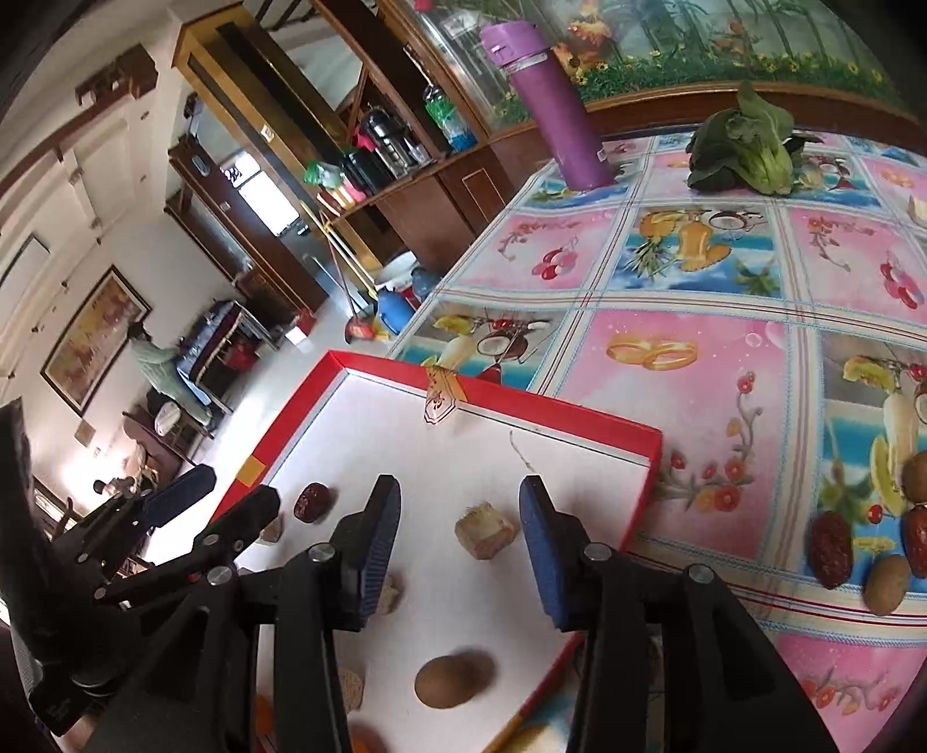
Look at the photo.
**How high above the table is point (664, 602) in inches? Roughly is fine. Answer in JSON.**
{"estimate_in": 2}

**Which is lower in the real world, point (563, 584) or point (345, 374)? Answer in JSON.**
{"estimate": "point (345, 374)"}

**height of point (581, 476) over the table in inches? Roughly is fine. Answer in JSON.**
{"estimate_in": 0}

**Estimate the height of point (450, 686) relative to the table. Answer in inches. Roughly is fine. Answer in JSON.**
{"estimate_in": 1}

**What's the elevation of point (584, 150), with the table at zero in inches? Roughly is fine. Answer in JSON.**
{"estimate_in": 2}

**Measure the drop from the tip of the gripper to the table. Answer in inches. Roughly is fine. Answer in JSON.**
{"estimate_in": 2}

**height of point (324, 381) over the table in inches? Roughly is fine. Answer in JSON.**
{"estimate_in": 1}

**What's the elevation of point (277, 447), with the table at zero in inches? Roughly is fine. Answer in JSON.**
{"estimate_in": 1}

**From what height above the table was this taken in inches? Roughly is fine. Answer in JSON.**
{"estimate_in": 6}

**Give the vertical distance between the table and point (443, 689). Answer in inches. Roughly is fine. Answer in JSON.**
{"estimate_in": 1}

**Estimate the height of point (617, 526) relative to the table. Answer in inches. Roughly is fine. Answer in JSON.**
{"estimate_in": 0}

